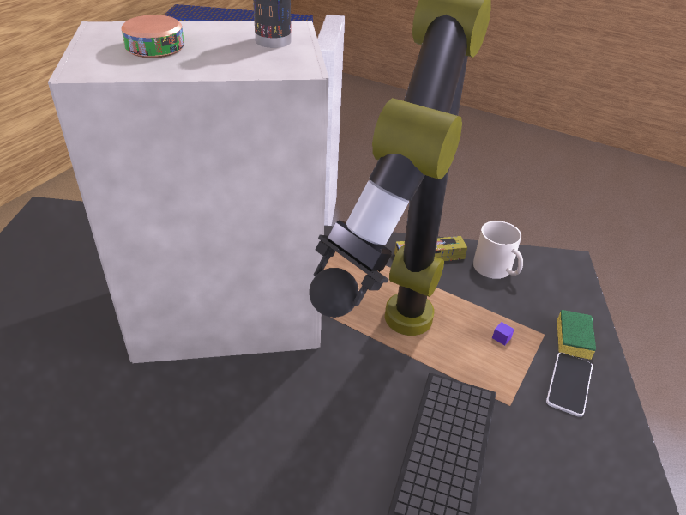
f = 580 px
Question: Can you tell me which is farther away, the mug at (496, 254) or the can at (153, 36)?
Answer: the mug

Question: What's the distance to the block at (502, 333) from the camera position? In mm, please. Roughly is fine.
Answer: approx. 1191 millimetres

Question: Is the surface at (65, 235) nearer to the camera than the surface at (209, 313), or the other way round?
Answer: the surface at (209, 313)

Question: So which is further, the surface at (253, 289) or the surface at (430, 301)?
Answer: the surface at (430, 301)

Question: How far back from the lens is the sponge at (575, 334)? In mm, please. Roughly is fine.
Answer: approx. 1194 millimetres

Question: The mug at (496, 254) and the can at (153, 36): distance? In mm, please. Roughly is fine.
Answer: approx. 848 millimetres

